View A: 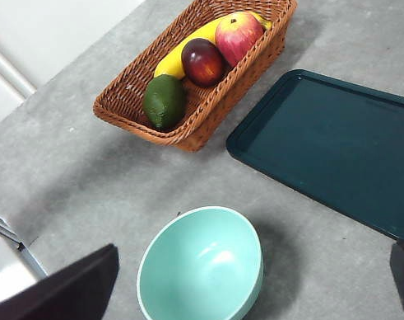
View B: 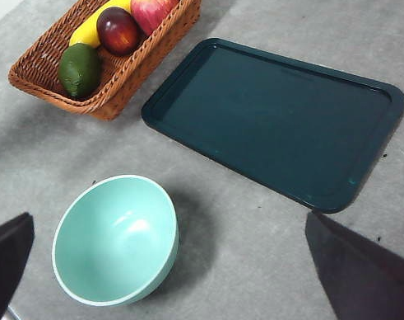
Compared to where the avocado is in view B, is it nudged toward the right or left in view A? right
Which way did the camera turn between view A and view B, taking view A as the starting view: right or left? right
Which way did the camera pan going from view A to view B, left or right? right
